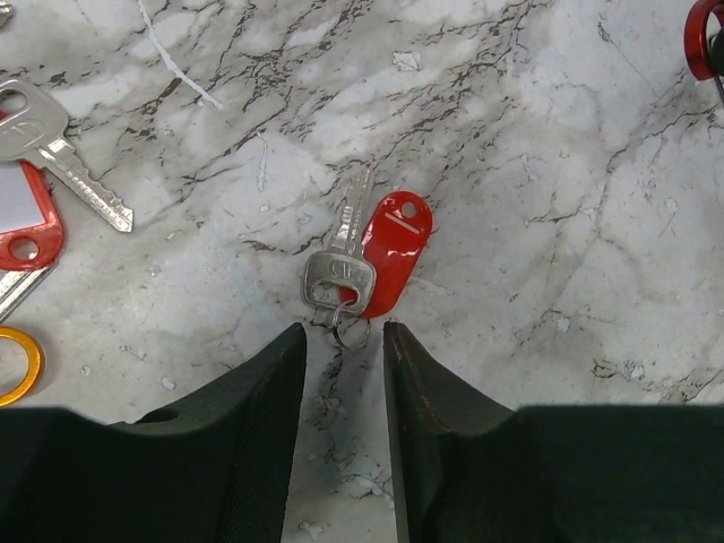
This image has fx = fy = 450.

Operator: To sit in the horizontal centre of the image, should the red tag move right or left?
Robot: right
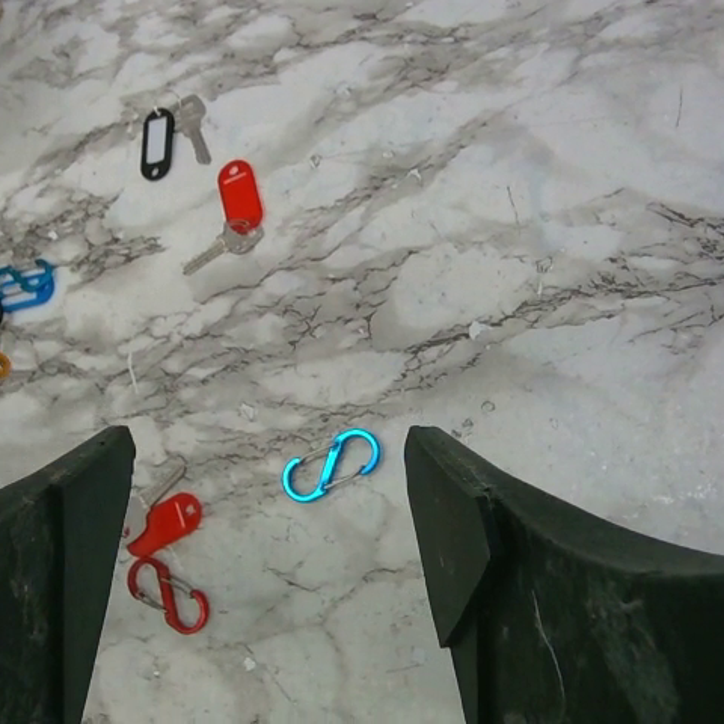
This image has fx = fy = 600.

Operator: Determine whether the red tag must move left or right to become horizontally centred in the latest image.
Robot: right
